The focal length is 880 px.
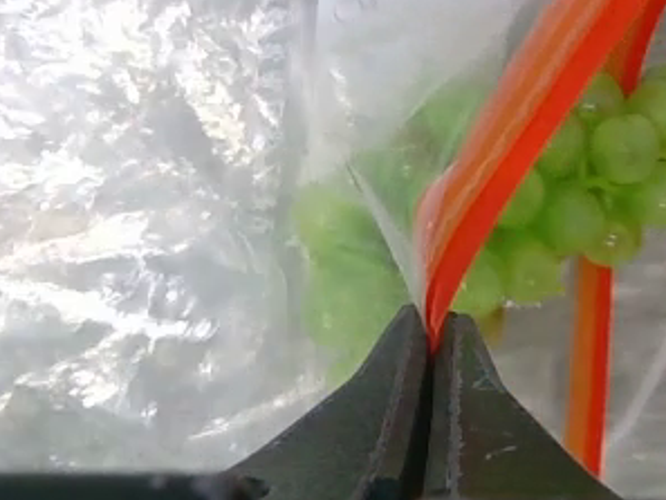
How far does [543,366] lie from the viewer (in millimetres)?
280

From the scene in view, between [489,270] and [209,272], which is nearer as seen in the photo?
[489,270]

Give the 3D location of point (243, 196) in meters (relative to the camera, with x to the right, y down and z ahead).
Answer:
(-0.025, -0.016, 0.258)

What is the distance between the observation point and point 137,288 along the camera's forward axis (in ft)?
0.869

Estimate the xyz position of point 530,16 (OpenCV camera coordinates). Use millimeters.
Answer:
(56, -67, 243)

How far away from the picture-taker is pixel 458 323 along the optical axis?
0.134 meters

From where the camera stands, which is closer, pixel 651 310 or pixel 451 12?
pixel 451 12

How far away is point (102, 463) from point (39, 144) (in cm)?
9.9

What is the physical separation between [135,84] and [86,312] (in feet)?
0.223

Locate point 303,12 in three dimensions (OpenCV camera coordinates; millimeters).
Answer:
(-7, -65, 242)

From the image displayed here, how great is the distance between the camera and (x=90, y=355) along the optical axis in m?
0.271

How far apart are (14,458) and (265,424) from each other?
0.241 feet

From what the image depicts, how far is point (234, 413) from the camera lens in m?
0.279

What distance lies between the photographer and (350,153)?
254 millimetres

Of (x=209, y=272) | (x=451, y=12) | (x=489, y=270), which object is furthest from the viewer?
(x=209, y=272)

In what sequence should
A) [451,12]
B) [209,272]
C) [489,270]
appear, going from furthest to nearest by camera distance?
[209,272], [451,12], [489,270]

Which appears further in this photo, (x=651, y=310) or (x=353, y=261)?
(x=651, y=310)

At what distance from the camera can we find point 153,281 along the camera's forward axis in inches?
10.41

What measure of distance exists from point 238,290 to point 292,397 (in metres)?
0.039

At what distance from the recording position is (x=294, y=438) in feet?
0.302

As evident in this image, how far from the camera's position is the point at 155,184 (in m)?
0.256

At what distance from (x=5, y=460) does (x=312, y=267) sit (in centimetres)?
11.0

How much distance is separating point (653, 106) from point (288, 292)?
0.390ft
